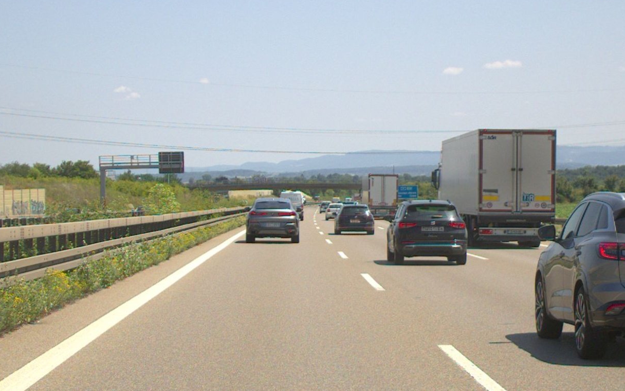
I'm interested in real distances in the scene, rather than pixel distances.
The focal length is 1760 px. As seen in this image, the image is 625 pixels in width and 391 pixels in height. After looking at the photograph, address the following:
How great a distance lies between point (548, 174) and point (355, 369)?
42366 mm

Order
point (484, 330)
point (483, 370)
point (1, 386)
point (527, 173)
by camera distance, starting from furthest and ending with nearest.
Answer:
1. point (527, 173)
2. point (484, 330)
3. point (483, 370)
4. point (1, 386)

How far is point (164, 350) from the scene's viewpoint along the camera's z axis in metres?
17.7

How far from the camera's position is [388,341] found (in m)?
19.0

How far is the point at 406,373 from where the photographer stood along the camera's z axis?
51.2 ft

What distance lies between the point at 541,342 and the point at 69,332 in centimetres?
536

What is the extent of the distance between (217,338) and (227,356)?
7.32 ft

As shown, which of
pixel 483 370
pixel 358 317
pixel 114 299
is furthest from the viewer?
pixel 114 299

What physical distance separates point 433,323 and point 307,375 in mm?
6811

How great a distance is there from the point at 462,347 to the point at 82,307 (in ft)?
26.1

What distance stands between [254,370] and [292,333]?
4342 mm

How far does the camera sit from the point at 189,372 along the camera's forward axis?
15.7 metres

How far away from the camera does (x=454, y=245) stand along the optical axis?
41.0 meters

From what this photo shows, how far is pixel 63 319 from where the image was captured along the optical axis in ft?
72.5

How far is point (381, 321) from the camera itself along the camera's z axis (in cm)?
2234

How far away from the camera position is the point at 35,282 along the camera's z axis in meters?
21.2

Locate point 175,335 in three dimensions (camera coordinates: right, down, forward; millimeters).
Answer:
(-1517, 1539, 19459)

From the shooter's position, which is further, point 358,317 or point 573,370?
point 358,317

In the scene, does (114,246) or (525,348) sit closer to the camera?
(525,348)

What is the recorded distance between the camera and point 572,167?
57432 millimetres

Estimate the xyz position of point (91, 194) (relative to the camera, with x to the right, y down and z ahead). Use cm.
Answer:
(-541, -1, 4312)

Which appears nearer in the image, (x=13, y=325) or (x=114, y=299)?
(x=13, y=325)

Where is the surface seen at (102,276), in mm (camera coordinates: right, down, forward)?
(-3388, 1297, 28382)
